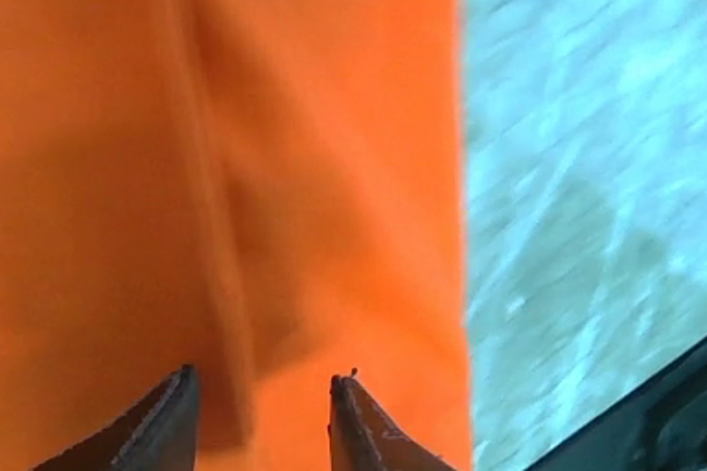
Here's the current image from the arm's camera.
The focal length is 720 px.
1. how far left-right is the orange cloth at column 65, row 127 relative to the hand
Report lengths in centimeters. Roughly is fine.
left by 4 centimeters
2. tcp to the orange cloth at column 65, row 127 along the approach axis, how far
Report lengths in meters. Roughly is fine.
around 0.03 meters
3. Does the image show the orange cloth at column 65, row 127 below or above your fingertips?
above
